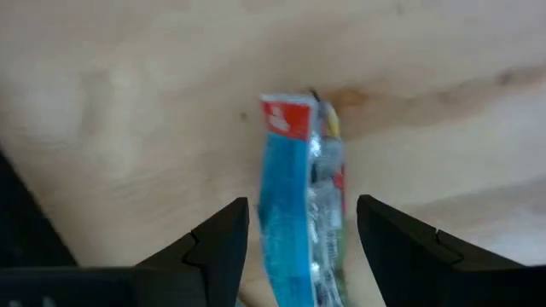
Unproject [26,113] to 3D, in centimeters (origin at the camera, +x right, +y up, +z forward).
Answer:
(-12.3, 2.1, 13.5)

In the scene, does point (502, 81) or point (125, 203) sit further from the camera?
point (125, 203)

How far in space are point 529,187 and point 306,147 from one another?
0.358ft

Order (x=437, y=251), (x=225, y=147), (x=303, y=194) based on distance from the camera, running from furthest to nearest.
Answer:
(x=225, y=147) → (x=303, y=194) → (x=437, y=251)

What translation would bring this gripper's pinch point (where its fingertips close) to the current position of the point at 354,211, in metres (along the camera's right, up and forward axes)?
(0.029, -0.008, 0.028)

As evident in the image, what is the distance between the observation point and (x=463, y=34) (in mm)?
105

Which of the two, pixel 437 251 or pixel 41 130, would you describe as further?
pixel 41 130

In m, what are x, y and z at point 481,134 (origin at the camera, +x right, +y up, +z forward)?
(0.089, 0.009, 0.118)

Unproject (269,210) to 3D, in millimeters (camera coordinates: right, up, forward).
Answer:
(-2, -20, 104)

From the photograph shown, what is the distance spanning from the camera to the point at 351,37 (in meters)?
0.109

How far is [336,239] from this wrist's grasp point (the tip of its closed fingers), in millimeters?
24

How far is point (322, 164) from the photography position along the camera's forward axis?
0.348ft

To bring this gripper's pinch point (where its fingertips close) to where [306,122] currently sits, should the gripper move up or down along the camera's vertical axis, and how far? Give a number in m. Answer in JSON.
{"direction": "up", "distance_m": 0.031}

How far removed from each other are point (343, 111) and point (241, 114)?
45 millimetres

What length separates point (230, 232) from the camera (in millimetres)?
78

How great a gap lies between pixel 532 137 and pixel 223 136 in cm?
13.4

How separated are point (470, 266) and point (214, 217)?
6.5cm

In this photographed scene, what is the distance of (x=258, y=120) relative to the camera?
12.4cm

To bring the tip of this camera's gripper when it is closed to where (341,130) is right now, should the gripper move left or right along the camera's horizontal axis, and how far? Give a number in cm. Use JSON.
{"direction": "right", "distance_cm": 1.9}

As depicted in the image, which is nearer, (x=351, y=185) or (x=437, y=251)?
(x=437, y=251)

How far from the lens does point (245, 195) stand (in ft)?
0.455

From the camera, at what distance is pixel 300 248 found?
104 mm

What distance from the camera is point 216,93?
12.2cm

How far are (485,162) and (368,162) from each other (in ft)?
0.166

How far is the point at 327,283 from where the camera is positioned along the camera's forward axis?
0.374 ft

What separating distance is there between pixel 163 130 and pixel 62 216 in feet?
0.286

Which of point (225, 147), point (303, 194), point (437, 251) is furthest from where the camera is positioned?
point (225, 147)
